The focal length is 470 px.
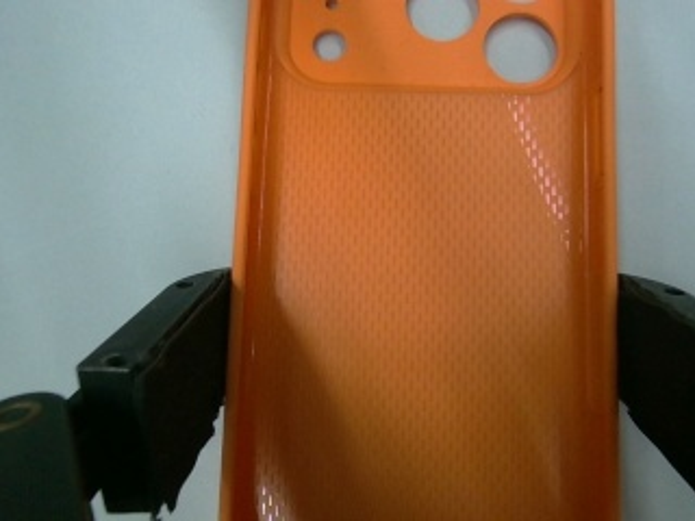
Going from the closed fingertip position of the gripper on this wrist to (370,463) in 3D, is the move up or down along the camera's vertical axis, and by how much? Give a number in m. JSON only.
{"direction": "down", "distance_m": 0.030}

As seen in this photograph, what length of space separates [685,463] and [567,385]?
0.069 ft

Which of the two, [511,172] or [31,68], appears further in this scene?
[31,68]

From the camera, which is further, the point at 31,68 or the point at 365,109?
the point at 31,68

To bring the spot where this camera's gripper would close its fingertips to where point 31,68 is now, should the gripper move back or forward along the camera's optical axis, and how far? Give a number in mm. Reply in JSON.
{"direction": "forward", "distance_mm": 19}

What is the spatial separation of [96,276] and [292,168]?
6.5 centimetres

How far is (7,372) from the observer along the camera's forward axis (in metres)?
0.122

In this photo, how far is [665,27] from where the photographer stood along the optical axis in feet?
0.388

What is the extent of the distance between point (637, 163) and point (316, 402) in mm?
98

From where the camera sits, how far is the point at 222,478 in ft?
0.277

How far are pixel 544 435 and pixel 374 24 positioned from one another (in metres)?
0.086

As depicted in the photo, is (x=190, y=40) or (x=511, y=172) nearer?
(x=511, y=172)

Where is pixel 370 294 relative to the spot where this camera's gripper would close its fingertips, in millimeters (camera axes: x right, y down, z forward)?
(-11, 0, -24)

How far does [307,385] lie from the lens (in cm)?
8.7

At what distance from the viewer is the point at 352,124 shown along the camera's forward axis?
0.092 meters

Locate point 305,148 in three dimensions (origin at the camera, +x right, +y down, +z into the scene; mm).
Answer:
(-8, -22, 92)

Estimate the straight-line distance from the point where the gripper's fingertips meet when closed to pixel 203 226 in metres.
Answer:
0.055

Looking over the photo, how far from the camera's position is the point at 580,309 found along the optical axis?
86mm

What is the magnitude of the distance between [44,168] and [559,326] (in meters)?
0.131

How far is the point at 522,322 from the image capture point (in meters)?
0.086

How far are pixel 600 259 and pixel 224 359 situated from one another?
72 mm

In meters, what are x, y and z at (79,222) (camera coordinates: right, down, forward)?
(-0.069, -0.010, 0.125)

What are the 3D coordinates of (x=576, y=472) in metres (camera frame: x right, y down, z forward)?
(0.042, 0.038, 0.083)

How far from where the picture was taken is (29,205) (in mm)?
126

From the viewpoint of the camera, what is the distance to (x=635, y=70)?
0.110 m
